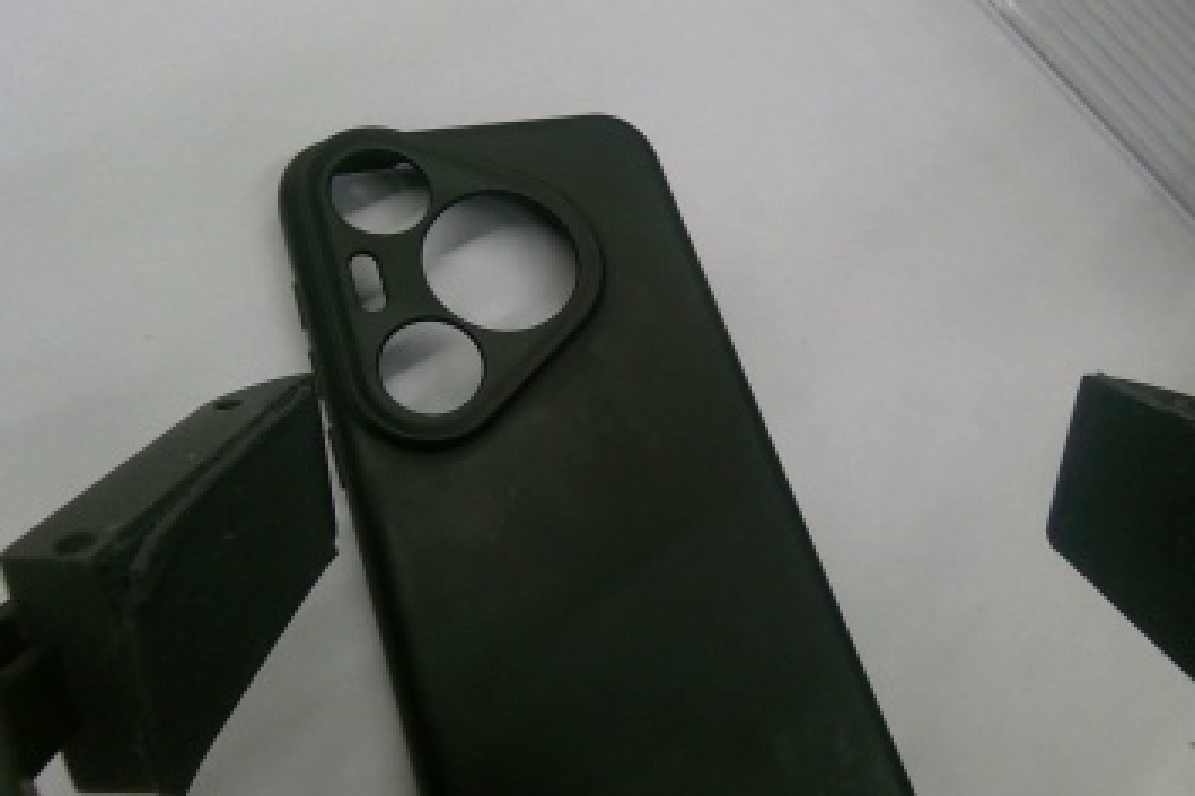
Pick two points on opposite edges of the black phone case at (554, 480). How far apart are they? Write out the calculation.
Physical size: about 7.5 cm
Edge pixels: (358, 531), (762, 428)
Size in pixels = sqrt((762 - 358)^2 + (531 - 428)^2) = 417 px
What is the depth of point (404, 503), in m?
0.12
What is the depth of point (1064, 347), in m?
0.18
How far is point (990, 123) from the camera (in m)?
0.21
